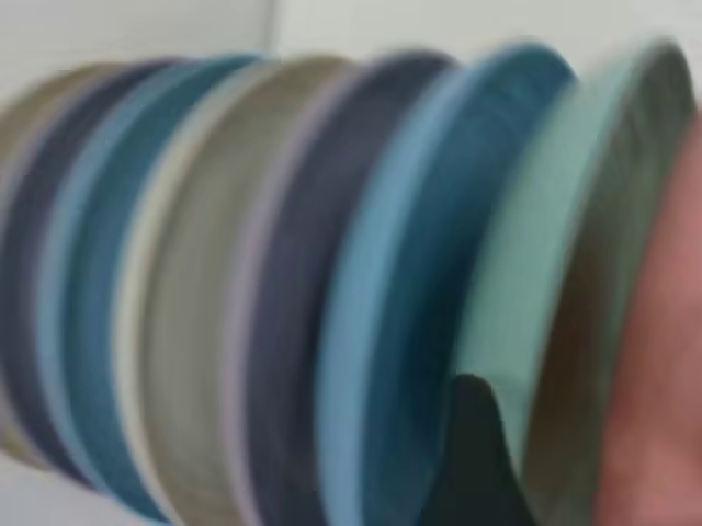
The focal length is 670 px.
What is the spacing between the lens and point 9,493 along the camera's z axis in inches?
17.39

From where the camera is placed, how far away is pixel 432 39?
0.38m

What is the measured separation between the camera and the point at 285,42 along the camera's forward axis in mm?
431

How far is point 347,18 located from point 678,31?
0.610 ft

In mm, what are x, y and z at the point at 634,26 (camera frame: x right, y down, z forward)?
(133, -118, 328)

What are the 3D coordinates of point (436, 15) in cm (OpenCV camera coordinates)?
(4.3, -14.4, 38.0)

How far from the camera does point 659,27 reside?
1.057 feet

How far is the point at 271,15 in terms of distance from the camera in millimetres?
438

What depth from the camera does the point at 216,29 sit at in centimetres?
44.9

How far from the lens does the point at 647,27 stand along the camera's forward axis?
1.067ft

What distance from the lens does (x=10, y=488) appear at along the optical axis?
0.44 m

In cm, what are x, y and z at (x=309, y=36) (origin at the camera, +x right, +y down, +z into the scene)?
(-3.0, -14.7, 42.1)

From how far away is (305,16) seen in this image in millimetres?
424
